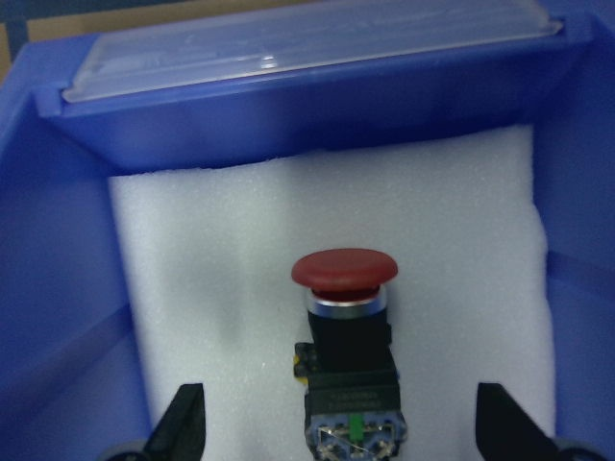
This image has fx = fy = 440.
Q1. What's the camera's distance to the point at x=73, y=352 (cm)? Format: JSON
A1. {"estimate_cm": 16.2}

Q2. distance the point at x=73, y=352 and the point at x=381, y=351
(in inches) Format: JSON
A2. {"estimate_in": 4.5}

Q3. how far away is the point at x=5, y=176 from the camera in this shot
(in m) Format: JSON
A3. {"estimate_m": 0.137}

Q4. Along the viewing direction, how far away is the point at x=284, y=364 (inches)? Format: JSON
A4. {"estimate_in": 7.8}

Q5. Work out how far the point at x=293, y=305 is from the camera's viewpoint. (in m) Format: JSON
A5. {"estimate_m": 0.195}

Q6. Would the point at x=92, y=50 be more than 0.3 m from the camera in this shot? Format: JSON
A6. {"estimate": false}

